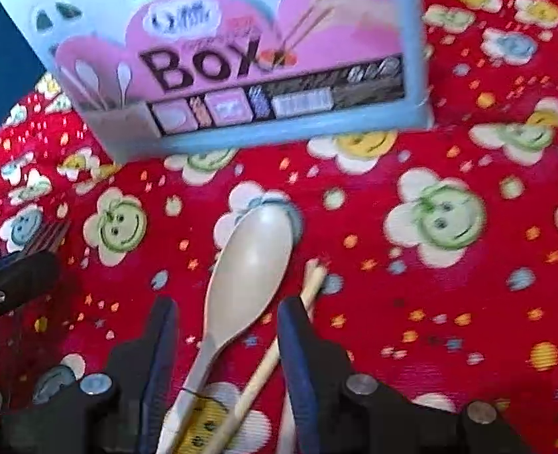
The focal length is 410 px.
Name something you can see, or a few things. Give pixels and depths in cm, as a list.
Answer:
- cream spoon (244,274): 15.5 cm

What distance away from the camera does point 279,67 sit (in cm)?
16.1

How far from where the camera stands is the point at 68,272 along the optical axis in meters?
0.188

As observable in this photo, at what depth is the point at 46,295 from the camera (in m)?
0.185

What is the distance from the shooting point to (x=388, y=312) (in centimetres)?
13.9

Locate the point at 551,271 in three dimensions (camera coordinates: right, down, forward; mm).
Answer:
(102, 18, 126)

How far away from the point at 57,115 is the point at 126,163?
5.66 inches

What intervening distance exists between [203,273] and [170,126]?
3.08 inches

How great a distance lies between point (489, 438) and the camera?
0.213 feet

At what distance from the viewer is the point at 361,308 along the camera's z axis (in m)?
0.144

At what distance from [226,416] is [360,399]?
0.070 meters

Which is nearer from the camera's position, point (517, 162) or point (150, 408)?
point (150, 408)

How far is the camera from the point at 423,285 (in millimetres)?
141

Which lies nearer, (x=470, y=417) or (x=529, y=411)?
(x=470, y=417)

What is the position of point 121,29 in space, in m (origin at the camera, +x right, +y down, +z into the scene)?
(-0.064, -0.083, 0.147)

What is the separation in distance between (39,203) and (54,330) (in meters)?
0.094

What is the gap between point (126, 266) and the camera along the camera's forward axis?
179 mm

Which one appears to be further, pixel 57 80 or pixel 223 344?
pixel 57 80
